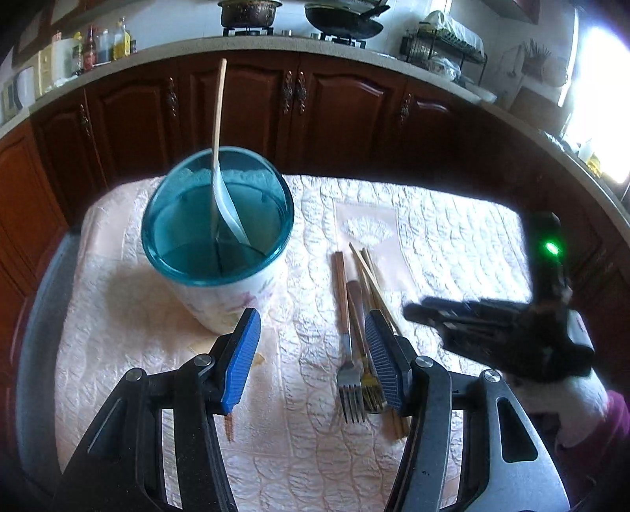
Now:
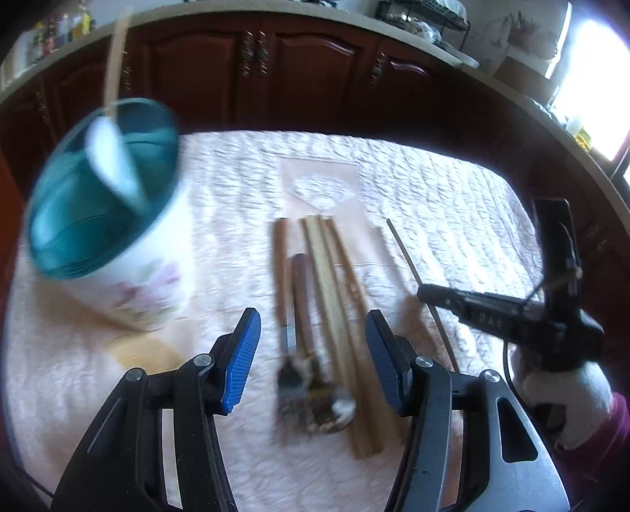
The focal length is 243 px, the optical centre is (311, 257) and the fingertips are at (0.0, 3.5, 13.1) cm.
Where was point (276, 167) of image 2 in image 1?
[332, 209]
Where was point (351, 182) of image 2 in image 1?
[390, 223]
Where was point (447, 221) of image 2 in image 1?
[466, 255]
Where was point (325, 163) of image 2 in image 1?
[371, 207]
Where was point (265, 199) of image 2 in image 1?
[324, 235]
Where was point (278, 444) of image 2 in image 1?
[337, 424]
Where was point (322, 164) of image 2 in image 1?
[368, 208]
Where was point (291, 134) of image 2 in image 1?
[342, 181]
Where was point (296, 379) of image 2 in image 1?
[352, 374]
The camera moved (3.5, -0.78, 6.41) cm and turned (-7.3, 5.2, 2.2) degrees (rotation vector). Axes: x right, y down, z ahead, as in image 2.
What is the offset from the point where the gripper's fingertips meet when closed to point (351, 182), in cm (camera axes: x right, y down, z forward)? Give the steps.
Match in image 1: (390, 223)
Lens distortion: too large to triangulate
Estimated depth ≈ 27.7 cm
Right of the camera ≈ 4.7 cm
Down from the camera ≈ -9.0 cm
Offset = (right, down, depth) - fingertips = (4.7, -9.0, 27.7) - (0.0, 3.5, 13.1) = (4.7, -12.5, 14.6) cm
Would closing now pinch that exact spot? no
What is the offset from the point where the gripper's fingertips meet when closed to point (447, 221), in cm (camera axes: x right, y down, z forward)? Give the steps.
Match in image 1: (466, 255)
Lens distortion: too large to triangulate
Estimated depth ≈ 30.1 cm
Right of the camera ≈ 19.0 cm
Down from the camera ≈ -5.1 cm
Offset = (right, down, depth) - fingertips = (19.0, -5.1, 30.1) - (0.0, 3.5, 13.1) = (19.0, -8.6, 17.0) cm
Would closing now pinch that exact spot? no
